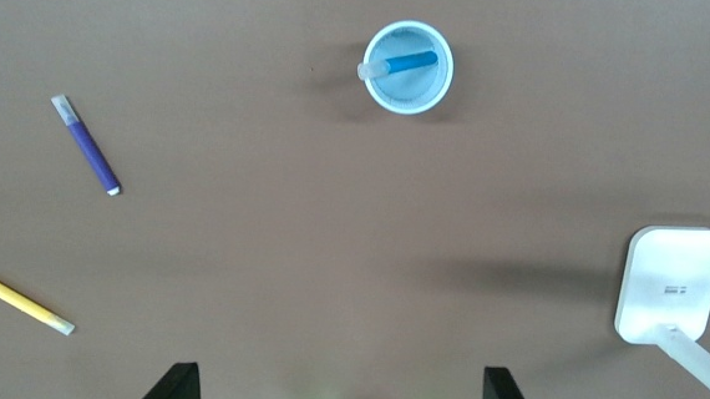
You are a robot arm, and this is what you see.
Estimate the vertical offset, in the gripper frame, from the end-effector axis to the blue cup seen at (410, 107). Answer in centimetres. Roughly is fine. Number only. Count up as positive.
+12

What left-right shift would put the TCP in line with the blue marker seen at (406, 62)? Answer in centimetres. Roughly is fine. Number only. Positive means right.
+5

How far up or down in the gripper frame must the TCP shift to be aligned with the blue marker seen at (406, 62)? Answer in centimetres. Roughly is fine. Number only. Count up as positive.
+17

